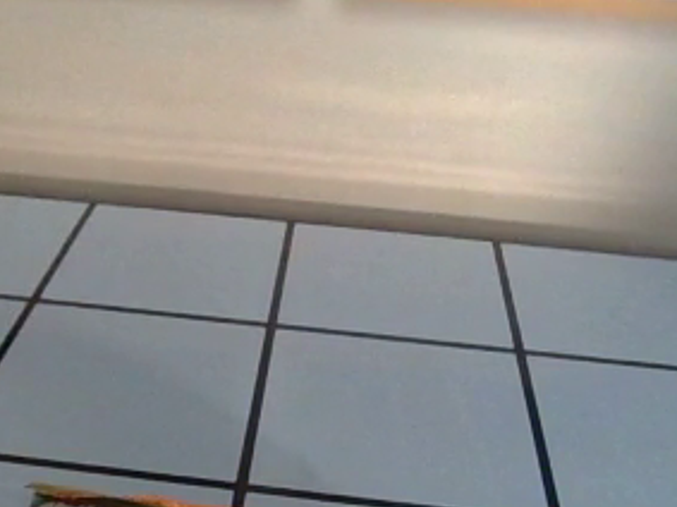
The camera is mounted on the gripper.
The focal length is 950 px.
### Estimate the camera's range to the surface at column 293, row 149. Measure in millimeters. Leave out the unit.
488

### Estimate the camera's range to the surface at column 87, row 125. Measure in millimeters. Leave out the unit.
486

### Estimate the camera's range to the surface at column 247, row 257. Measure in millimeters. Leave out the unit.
438

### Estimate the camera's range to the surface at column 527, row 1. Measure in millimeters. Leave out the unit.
459

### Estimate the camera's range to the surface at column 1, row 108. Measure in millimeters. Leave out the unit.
484

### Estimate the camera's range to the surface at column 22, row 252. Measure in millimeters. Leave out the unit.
423

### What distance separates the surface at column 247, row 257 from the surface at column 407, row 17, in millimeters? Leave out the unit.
136

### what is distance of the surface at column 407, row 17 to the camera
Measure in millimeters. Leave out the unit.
463

